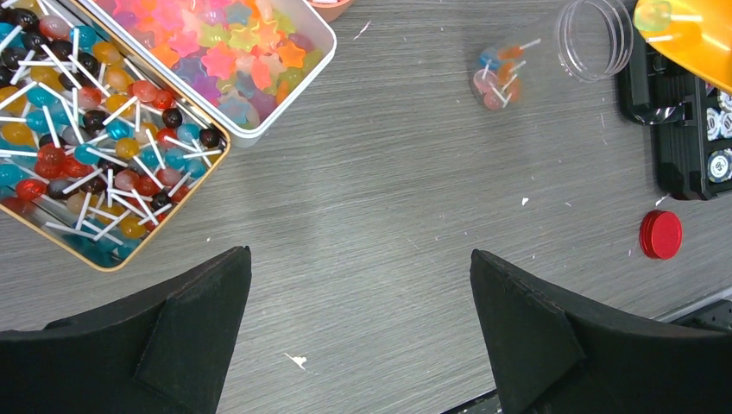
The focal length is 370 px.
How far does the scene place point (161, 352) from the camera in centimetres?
8.4

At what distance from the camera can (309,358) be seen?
0.321m

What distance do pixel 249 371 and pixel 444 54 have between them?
336 mm

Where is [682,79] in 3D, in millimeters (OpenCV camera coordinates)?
(372, -153, 433)

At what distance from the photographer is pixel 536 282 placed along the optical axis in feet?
0.337

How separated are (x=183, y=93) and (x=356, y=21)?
0.172 m

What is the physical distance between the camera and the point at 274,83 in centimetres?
28.3

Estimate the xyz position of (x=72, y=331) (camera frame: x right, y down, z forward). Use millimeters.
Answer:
(-51, 21, 64)

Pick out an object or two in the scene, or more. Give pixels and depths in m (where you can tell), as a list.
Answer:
- green gummy (653,14)
- scoop (691,39): 0.249 m
- clear jar (595,39)

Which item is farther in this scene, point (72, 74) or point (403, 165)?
point (403, 165)

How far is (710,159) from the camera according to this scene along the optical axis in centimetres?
44.5

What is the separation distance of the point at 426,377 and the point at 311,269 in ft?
0.532

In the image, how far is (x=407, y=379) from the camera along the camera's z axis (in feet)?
1.169

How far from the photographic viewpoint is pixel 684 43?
252 mm

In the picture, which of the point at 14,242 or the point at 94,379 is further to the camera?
the point at 14,242

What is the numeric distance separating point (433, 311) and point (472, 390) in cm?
10.0

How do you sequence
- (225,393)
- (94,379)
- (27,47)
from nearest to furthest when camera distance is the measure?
1. (94,379)
2. (27,47)
3. (225,393)

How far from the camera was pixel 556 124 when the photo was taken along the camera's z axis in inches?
16.42
